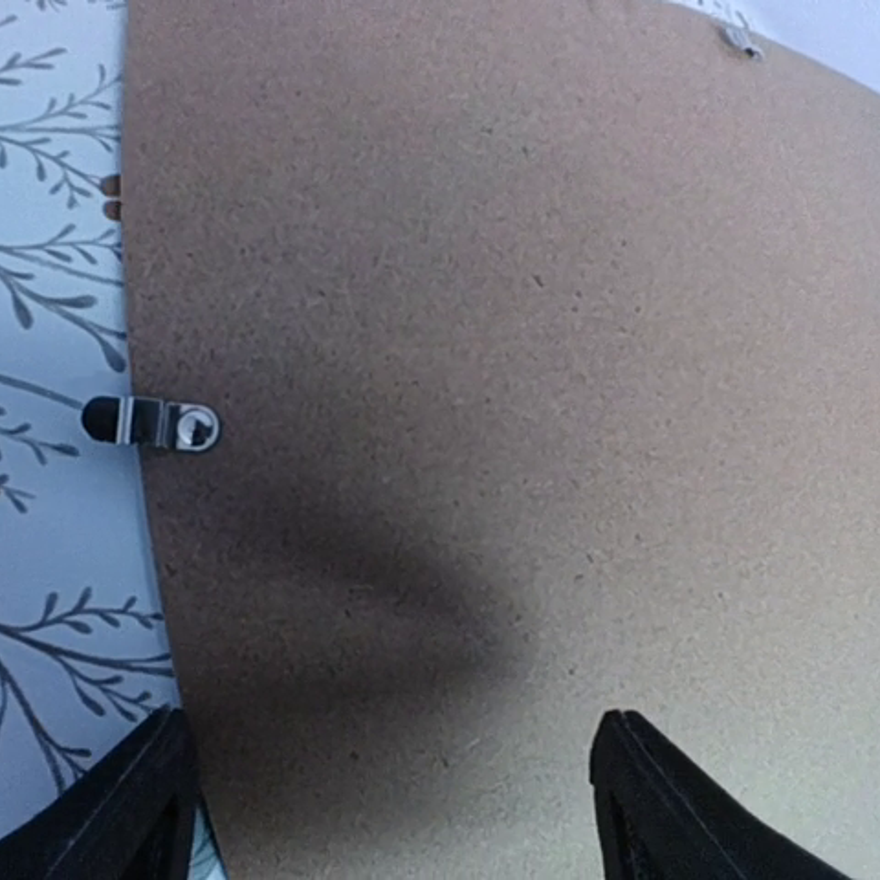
[request] What left-right shift would put the TCP in line with the small metal turn clip at (112, 420)?
A: 0.046 m right
B: 0.046 m left
[reply] B
[request] Forward gap along the tool axis between gripper tips and the small metal turn clip at (112, 420)?
[reply] 0.023 m
